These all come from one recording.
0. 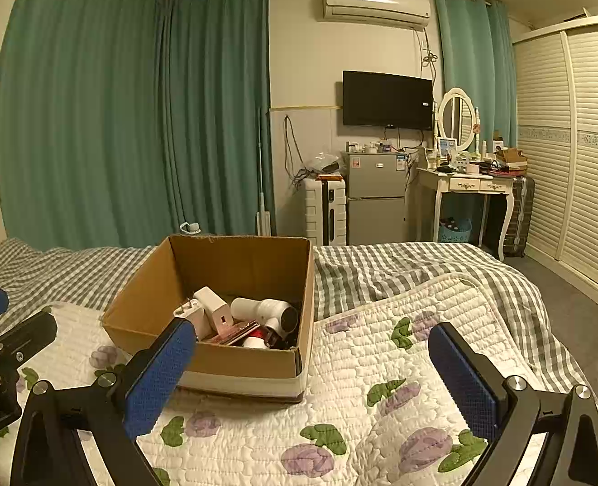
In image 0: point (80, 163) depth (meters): 1.1
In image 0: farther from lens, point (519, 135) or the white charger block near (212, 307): point (519, 135)
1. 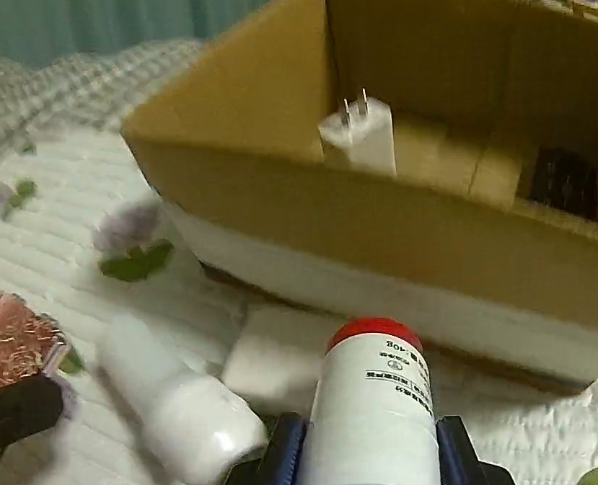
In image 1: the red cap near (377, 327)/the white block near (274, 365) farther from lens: white block
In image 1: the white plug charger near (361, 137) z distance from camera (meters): 0.2
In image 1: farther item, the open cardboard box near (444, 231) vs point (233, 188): point (233, 188)
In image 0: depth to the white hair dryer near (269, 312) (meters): 0.3
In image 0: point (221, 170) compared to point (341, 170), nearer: point (341, 170)
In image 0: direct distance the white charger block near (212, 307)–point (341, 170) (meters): 1.6
